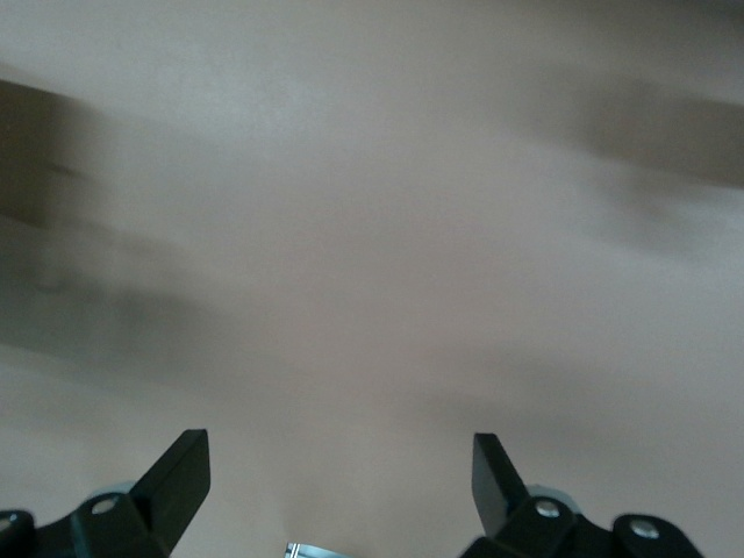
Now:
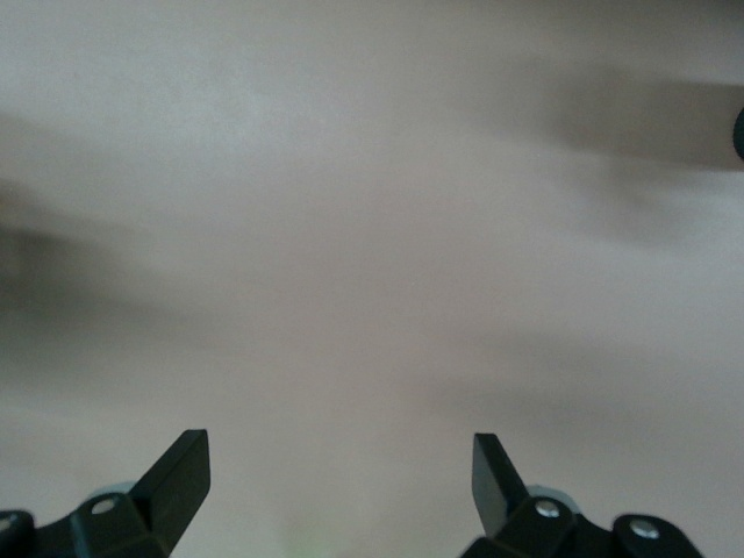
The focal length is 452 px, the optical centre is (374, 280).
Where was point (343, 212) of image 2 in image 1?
[372, 200]
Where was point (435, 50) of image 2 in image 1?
[474, 51]
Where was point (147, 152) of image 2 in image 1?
[183, 128]
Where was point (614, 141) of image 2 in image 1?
[638, 152]
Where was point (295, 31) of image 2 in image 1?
[340, 21]
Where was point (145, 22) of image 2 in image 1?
[194, 0]
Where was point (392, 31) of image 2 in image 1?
[434, 29]
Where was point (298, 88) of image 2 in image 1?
[338, 77]
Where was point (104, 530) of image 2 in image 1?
on the gripper
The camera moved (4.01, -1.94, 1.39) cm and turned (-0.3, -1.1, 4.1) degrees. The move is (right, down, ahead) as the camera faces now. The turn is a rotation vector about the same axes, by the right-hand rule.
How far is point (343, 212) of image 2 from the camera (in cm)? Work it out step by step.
Same point in image 1: (372, 200)
Lens distortion: small
Corrected for the turn = (372, 200) rotated by (0.3, 1.1, -4.1) degrees = (375, 198)
Disparity in x = 375 − 343 = 32 px
Pixels from centre = 375 − 374 = 1 px
Depth = (focal length × move right − pixels from centre × move ahead) ÷ disparity = (452 × 4.01 − 1 × 1.39) ÷ 32 = (1812.52 − 1.39) ÷ 32 = 1811.13 ÷ 32 = 56.6 cm
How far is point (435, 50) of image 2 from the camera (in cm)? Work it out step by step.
Same point in image 1: (474, 51)
Lens distortion: small
Corrected for the turn = (474, 51) rotated by (0.3, 1.1, -4.1) degrees = (467, 40)
Disparity in x = 467 − 435 = 32 px
Pixels from centre = 467 − 374 = 93 px
Depth = (focal length × move right − pixels from centre × move ahead) ÷ disparity = (452 × 4.01 − 93 × 1.39) ÷ 32 = (1812.52 − 129.27) ÷ 32 = 1683.25 ÷ 32 = 52.6 cm
